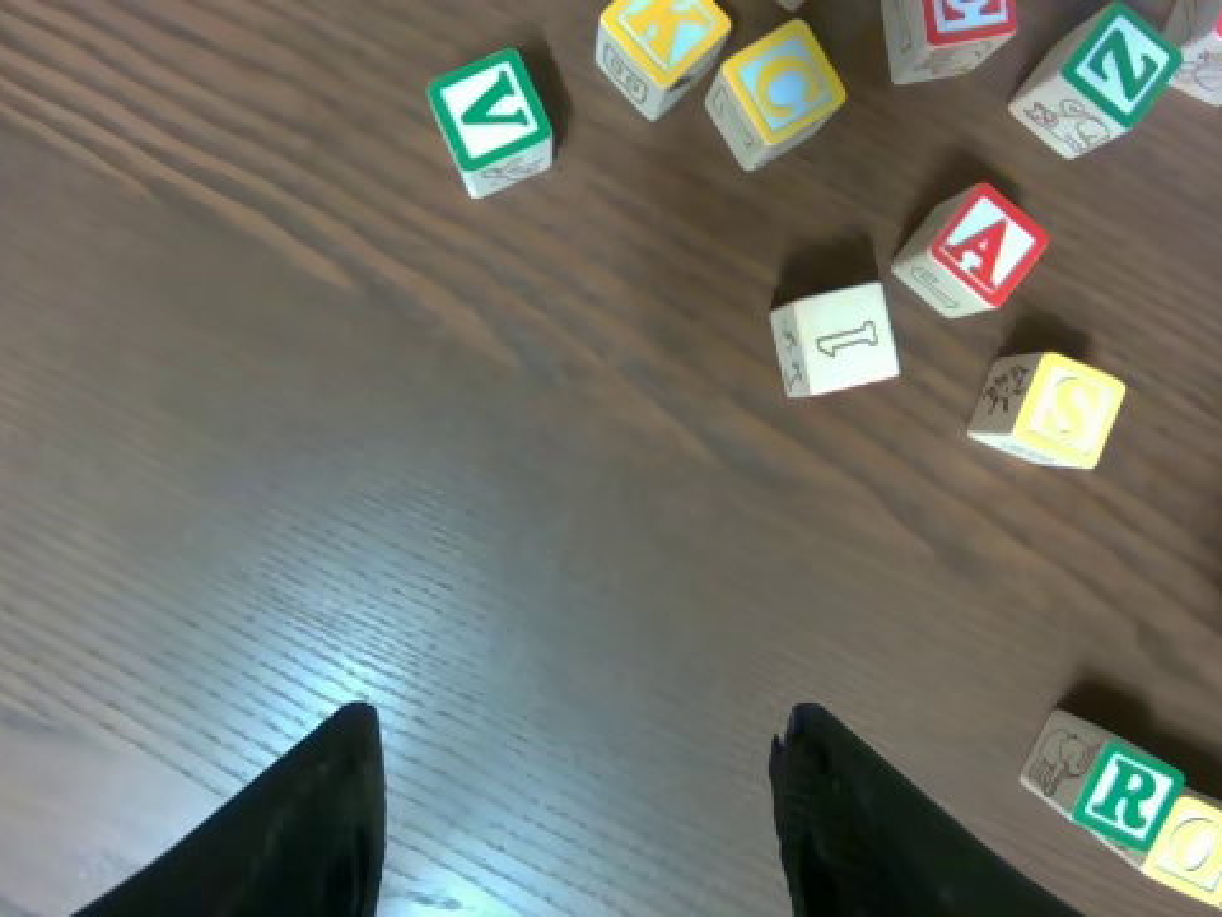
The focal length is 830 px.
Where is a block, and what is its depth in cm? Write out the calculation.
Location: (775, 100)
Edge pixels: (720, 127), (829, 62)
Span in pixels = √((829 - 720)² + (127 - 62)²) = 127 px
Real span ≈ 3.8 cm
Distance from the camera = focal length × real span / span in pixels = 830 × 3.8 / 127 = 24.8 cm
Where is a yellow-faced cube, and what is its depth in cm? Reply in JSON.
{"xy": [1052, 403], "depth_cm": 25.9}
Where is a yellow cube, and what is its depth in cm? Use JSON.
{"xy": [1205, 841], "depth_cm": 26.8}
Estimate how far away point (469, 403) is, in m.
0.284
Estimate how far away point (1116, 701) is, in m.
0.297
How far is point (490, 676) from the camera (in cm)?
29.0
